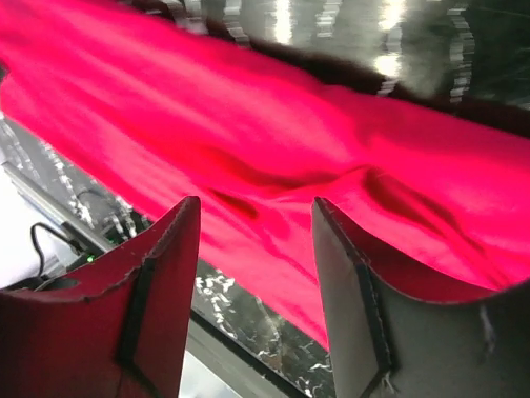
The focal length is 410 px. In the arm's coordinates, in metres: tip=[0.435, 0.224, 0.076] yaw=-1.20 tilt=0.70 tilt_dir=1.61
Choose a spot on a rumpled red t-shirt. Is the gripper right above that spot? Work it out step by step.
Rumpled red t-shirt: pixel (236, 135)
Going straight down, the gripper lands at: (322, 143)
Error right in the image: about -0.059 m
Error up in the image: about -0.027 m
Image right, in the arm's axes = (cos(yaw), sin(yaw)) = (cos(-1.20), sin(-1.20)) = (0.362, -0.932)
Image up, in the arm's axes = (-sin(yaw), cos(yaw)) = (0.932, 0.362)
Move = error right * image right + error up * image up = -0.059 * (0.362, -0.932) + (-0.027) * (0.932, 0.362) = (-0.047, 0.045) m
New position = tip + move = (0.435, 0.224) + (-0.047, 0.045) = (0.388, 0.269) m
Length of the move = sqrt((-0.047)^2 + 0.045^2) = 0.065 m
Lined up (within 0.02 m)? 0.065 >= 0.02, so no
